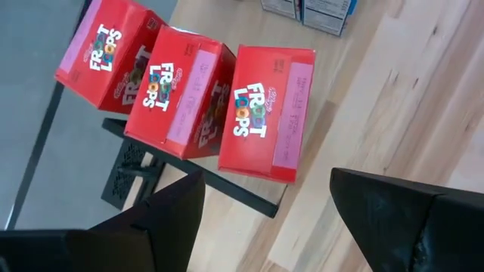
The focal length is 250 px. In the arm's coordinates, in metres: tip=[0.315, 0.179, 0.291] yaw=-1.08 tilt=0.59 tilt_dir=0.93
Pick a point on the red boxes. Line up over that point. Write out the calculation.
Red boxes: pixel (264, 109)
Going straight down, the gripper lands at: (274, 181)
Error right in the image ≈ -0.003 m
Error up in the image ≈ 0.037 m
Image right, in the arm's axes = (cos(yaw), sin(yaw)) = (cos(-1.08), sin(-1.08)) = (0.471, -0.882)
Image up, in the arm's axes = (-sin(yaw), cos(yaw)) = (0.882, 0.471)
Move = error right * image right + error up * image up = -0.003 * (0.471, -0.882) + 0.037 * (0.882, 0.471) = (0.031, 0.020) m
New position = tip + move = (0.315, 0.179) + (0.031, 0.020) = (0.346, 0.199) m
Length of the move = sqrt(0.031^2 + 0.020^2) = 0.037 m
Lined up already (within 0.02 m)? 0.037 >= 0.02, so no
